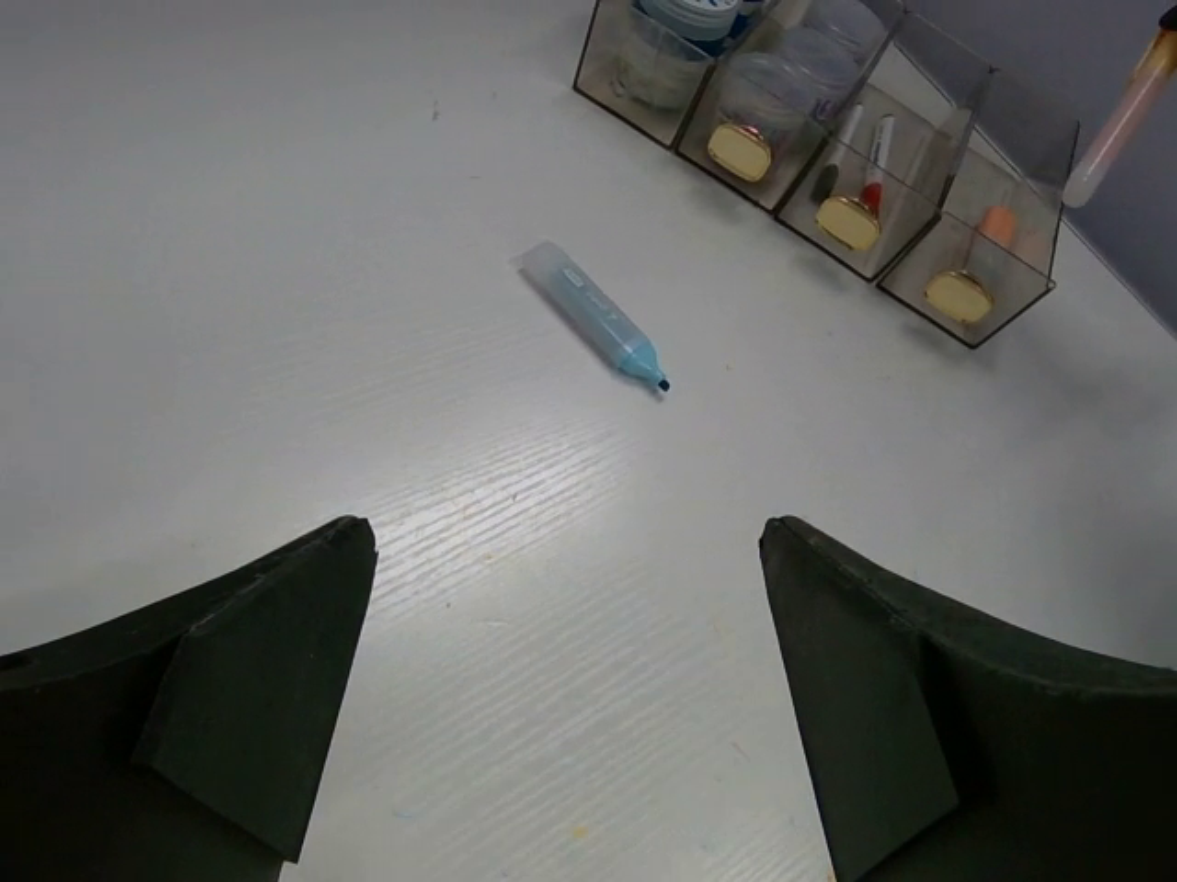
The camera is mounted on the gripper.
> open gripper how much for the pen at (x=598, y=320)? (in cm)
2.3 cm
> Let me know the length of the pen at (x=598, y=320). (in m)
0.105 m
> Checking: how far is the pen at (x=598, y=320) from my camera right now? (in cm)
36.9 cm
